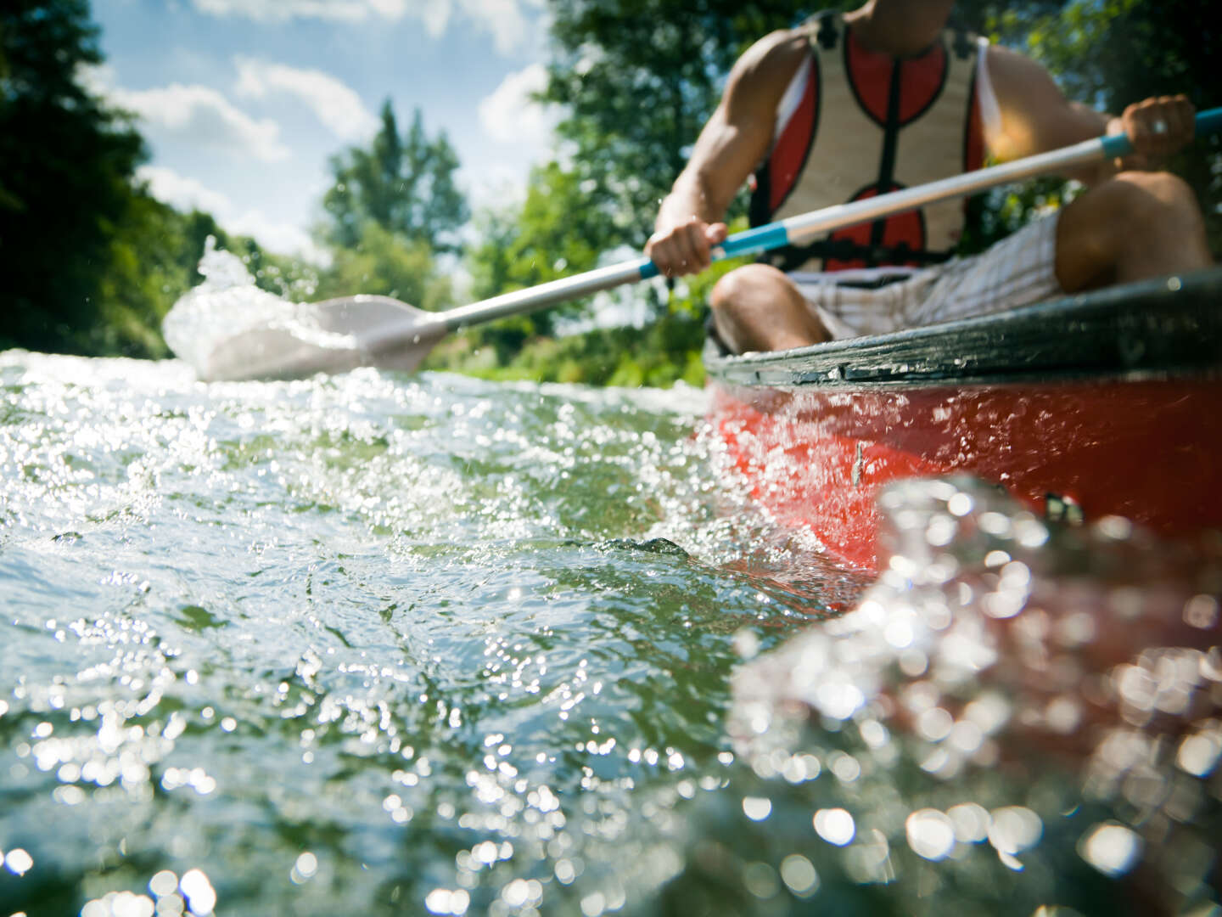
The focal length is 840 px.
the red and white life vest near (872, 147) span across - 0.42m
distance camera to the white striped shorts near (938, 286) - 1.57m
the red and white life vest near (872, 147) depth - 1.68m
